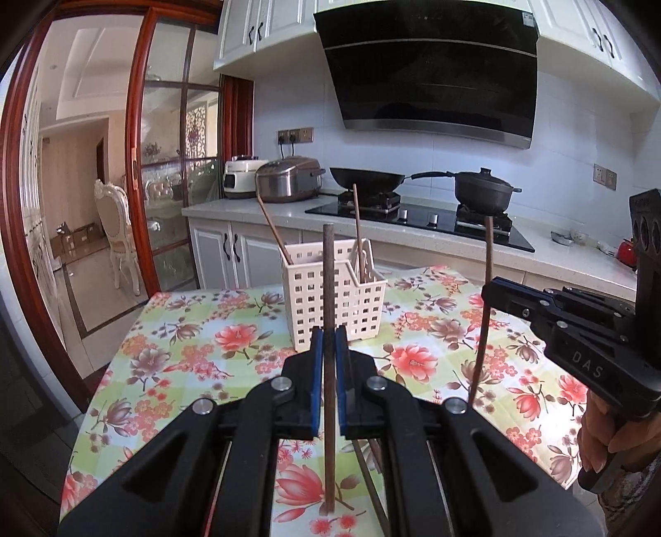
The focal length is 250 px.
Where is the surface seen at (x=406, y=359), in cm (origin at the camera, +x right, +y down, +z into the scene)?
(11.7, 13.4, 36.3)

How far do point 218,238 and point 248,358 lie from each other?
90.9 centimetres

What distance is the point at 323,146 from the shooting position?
130.8 centimetres

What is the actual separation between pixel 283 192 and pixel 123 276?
2.175m

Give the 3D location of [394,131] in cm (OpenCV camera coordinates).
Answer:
(32.4, -69.9, 110.3)

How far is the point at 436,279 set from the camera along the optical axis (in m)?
0.622

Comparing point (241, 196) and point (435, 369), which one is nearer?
point (435, 369)

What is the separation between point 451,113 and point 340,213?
663 mm

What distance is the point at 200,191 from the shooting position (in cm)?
144.1

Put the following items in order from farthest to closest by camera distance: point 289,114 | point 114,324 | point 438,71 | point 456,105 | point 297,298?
1. point 114,324
2. point 289,114
3. point 456,105
4. point 438,71
5. point 297,298

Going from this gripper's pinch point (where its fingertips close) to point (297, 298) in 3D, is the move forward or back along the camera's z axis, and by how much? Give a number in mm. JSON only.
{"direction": "forward", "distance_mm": 205}

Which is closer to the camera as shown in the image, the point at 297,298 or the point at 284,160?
the point at 297,298

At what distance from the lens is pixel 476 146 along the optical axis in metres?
0.945

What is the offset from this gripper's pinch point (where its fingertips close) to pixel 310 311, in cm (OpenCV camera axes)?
(-2.7, 2.0, 22.2)

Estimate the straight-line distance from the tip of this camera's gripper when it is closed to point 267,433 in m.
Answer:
0.075

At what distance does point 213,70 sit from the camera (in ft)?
3.387

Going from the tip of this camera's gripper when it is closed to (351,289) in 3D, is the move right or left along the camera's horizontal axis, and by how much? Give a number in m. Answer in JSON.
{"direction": "right", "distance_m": 0.031}

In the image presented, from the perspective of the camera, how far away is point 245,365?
34.5 centimetres

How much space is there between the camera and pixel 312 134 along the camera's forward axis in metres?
1.309

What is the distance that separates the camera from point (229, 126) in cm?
139.3

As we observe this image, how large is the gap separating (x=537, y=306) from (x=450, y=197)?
1153 millimetres

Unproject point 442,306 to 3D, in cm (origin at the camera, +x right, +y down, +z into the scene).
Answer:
(23.9, 7.3, 50.0)

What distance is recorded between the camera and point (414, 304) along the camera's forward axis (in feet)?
1.672

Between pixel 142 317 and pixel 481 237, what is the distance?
90.9 cm

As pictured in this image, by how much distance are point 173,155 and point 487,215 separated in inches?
62.76

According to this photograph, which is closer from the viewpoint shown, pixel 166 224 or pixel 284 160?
pixel 284 160

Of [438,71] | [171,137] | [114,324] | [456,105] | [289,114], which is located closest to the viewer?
[438,71]
